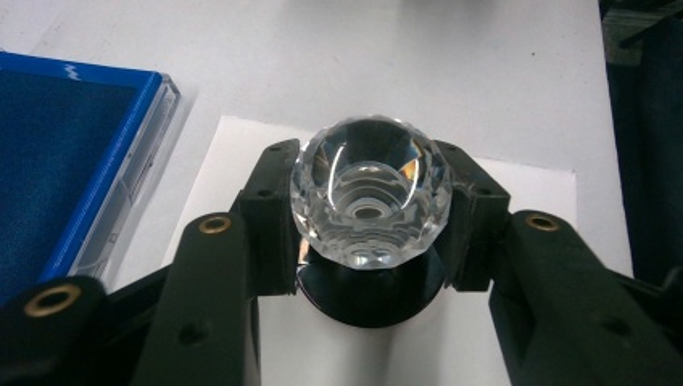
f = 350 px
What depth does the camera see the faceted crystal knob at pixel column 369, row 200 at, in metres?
0.101 metres
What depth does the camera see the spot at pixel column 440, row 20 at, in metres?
0.175 metres
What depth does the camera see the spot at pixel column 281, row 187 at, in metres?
0.085 metres
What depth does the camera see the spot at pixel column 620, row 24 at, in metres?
0.993 metres
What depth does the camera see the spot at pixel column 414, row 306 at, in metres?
0.107 metres
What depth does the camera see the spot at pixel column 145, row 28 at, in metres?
0.181 metres
